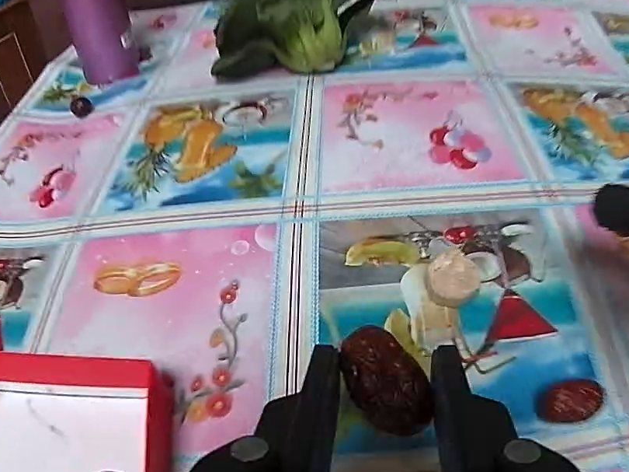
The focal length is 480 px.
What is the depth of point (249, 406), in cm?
18.6
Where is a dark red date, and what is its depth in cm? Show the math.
Pixel: (387, 386)
Edge pixels: (350, 334), (420, 431)
Apparent size = sqrt((420 - 350)^2 + (431 - 334)^2) = 120 px
Real size ≈ 3.0 cm
Distance from the camera = focal length * real size / apparent size = 480 * 3.0 / 120 = 12.0 cm
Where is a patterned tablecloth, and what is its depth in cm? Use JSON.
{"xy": [201, 289], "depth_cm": 22.6}
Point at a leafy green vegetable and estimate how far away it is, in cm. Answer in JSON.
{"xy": [294, 25], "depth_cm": 32.8}
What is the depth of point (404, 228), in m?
0.251
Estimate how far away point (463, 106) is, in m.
0.332
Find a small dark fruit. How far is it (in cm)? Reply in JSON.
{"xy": [82, 108], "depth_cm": 34.3}
